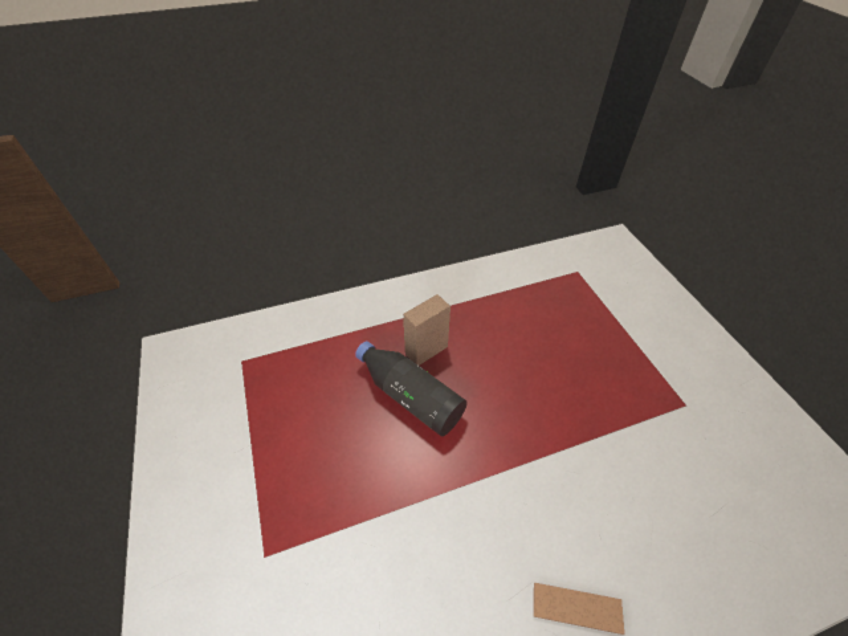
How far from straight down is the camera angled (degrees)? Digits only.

40

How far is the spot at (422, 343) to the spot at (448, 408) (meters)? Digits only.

0.117

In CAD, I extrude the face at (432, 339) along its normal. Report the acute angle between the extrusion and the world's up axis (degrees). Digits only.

90

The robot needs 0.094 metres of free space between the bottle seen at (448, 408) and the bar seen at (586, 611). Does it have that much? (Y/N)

Y

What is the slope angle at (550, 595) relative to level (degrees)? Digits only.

0

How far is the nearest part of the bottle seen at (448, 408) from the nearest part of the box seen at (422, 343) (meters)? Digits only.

0.015

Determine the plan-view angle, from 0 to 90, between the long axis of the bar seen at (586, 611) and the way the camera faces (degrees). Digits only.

80

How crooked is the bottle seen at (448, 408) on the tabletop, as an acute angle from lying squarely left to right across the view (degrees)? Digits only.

41

